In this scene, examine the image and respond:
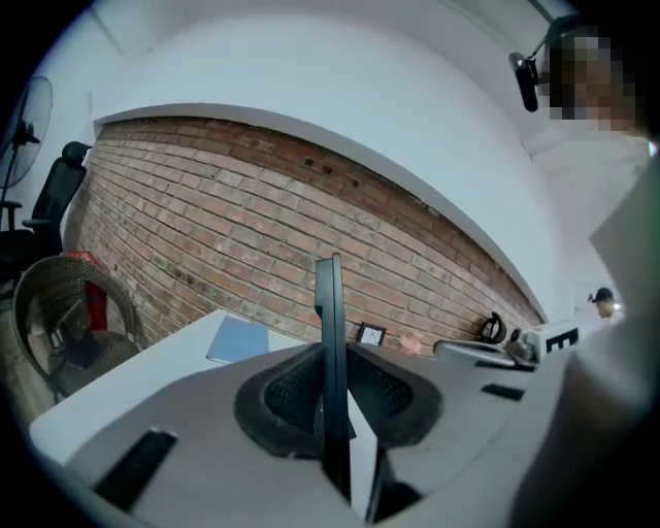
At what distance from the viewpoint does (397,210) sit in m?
0.575

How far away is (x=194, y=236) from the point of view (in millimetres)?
464

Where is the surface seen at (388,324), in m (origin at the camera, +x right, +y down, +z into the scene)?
(0.223, 0.240, 0.576)

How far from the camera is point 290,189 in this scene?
1.691 ft

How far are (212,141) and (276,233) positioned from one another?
20.62 inches

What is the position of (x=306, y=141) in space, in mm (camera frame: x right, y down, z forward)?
(-100, -484, 514)

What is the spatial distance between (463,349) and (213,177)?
830mm

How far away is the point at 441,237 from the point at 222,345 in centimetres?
88.4

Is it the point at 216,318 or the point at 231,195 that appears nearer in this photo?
the point at 216,318

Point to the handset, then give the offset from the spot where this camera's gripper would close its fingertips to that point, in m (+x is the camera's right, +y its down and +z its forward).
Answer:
(330, 341), offset (-0.009, 0.000, -0.009)

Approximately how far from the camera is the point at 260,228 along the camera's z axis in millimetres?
503

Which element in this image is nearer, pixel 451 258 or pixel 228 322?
pixel 228 322

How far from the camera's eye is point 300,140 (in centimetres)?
51.0

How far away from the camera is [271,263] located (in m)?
0.511

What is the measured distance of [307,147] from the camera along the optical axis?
51.7cm

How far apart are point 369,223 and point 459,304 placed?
61.3 cm

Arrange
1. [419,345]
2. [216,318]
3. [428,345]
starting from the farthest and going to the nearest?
1. [428,345]
2. [419,345]
3. [216,318]

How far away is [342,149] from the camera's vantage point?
0.458m
